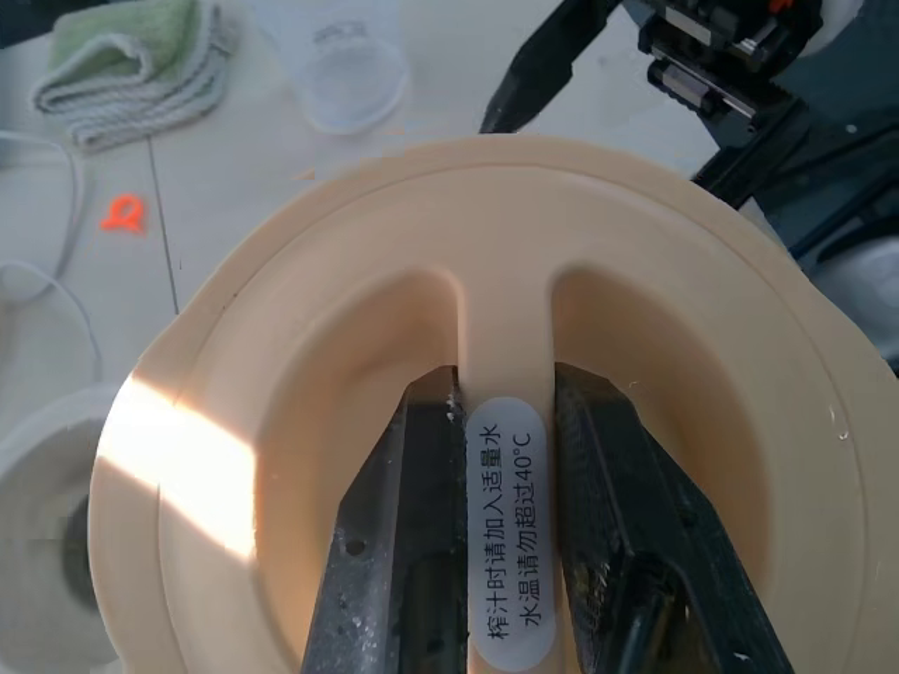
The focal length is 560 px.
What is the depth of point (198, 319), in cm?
10.1
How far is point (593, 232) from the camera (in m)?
0.100
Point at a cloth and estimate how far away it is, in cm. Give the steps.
Location: (138, 69)
Edges: (32, 95), (235, 41)
Size in pixels = √((235 - 32)² + (95 - 41)²) = 210 px
Real size ≈ 15.7 cm
Distance from the camera = focal length × real size / size in pixels = 560 × 15.7 / 210 = 41.9 cm
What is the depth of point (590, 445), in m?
0.071
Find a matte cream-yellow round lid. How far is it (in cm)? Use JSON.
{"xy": [500, 259], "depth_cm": 9.8}
